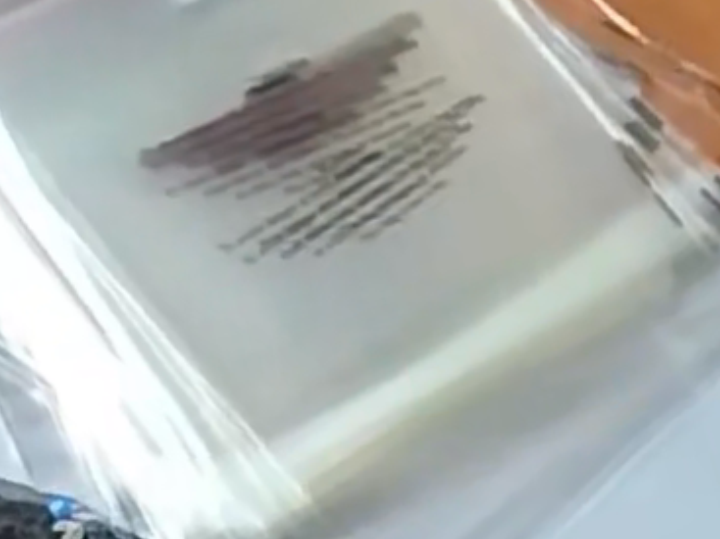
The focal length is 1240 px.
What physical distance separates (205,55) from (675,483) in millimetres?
223

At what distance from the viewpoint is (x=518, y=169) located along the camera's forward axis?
46.0 cm

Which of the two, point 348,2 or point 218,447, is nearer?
point 218,447

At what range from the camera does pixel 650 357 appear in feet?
1.435

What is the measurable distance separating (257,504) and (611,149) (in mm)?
190

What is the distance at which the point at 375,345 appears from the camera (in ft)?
1.375

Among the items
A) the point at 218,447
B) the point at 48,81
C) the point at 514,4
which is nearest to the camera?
the point at 218,447

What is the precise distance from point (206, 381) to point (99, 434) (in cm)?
3.8

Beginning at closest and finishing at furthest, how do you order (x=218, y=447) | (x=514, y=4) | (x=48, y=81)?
(x=218, y=447) → (x=48, y=81) → (x=514, y=4)

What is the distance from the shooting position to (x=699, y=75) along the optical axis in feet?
1.639

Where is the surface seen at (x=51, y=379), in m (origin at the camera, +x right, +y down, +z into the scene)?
(-0.100, 0.036, 0.399)

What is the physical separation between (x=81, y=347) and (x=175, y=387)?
3.4 centimetres

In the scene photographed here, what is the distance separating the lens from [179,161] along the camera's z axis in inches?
17.28

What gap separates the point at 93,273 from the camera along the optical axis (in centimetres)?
41.3

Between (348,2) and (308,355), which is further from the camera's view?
(348,2)

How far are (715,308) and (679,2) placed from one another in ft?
0.458

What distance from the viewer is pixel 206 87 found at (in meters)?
0.455

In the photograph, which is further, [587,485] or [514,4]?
[514,4]

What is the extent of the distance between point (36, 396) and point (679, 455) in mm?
212

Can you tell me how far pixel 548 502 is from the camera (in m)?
0.409

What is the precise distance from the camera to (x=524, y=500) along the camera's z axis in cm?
40.7

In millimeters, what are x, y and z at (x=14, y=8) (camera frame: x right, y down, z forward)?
(-132, -100, 468)

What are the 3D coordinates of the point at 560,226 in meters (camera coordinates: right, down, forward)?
(0.071, -0.015, 0.452)
